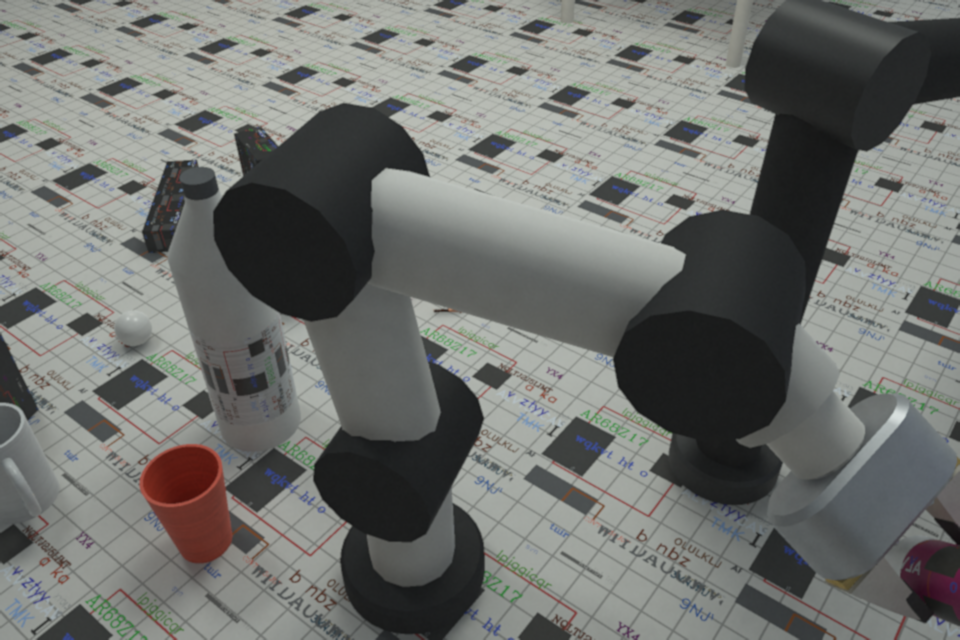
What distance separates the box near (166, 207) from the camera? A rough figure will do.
121 cm
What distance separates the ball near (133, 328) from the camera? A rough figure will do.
101 cm
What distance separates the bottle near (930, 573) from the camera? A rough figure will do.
53 cm
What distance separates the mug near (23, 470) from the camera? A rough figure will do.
81 cm
